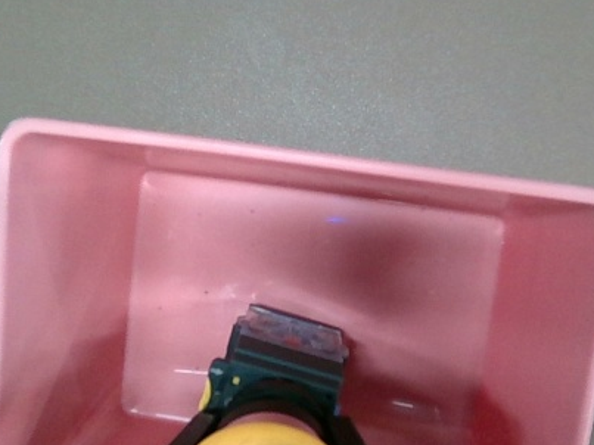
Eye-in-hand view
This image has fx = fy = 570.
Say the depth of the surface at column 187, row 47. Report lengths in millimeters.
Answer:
197 millimeters
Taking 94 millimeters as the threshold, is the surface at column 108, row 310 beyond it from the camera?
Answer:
yes
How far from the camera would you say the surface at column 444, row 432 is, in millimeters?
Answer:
198 millimeters
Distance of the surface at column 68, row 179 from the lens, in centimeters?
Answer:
15.3 centimeters
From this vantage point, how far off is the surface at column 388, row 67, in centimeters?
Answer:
19.2 centimeters
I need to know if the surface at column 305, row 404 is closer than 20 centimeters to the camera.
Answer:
yes
